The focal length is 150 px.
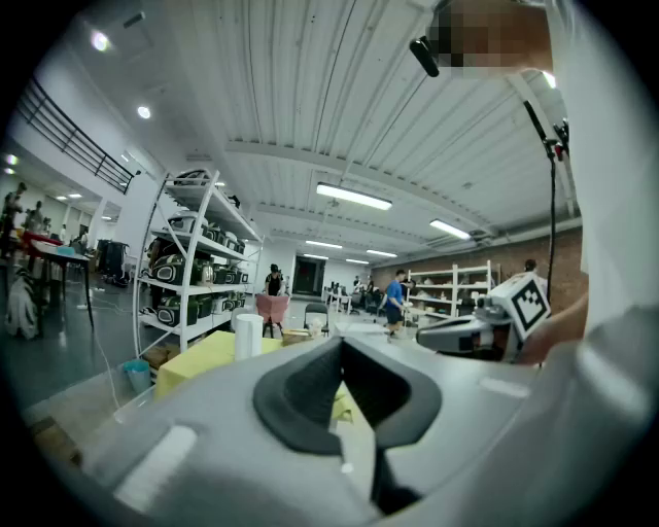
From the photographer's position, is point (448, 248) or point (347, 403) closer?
point (347, 403)

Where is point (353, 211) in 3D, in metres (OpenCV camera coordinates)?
(0.393, -1.125, 3.462)

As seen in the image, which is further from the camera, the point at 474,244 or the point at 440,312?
the point at 440,312

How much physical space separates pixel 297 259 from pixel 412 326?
4.688 m

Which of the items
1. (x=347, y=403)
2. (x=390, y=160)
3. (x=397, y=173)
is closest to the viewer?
(x=347, y=403)

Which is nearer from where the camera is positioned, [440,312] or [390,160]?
[390,160]

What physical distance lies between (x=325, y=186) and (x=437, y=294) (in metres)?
4.494

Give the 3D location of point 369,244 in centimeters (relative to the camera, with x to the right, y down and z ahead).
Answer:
(111.5, -54.4, 522.8)

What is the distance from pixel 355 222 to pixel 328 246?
1.472 m

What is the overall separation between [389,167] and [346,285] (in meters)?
4.380

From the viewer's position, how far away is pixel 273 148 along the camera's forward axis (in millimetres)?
1715

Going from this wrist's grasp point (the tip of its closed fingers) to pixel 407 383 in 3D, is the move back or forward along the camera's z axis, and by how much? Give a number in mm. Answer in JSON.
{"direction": "back", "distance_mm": 59}

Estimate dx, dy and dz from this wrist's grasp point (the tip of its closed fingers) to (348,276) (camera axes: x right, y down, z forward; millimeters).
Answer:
(438, 546, 5610)

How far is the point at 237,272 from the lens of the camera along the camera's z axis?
203.0cm

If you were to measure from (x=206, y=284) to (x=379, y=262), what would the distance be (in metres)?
5.453

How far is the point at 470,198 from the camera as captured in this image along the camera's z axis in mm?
2101

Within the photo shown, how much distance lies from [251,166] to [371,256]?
4.542 meters

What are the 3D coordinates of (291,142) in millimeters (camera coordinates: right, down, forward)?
(-582, -1537, 1695)

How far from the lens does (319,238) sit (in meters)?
5.088

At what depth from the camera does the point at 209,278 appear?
1.221 metres

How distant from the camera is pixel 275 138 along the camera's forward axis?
1635 mm

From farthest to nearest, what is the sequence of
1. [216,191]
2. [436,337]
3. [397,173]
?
[397,173] > [216,191] > [436,337]

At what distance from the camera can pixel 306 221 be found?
13.712 ft

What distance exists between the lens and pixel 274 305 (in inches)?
112.27

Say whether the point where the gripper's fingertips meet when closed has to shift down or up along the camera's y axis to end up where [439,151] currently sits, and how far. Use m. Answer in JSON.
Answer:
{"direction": "up", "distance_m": 1.393}

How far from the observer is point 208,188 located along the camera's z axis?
978 mm

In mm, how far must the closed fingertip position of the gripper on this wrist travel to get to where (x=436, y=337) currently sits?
160
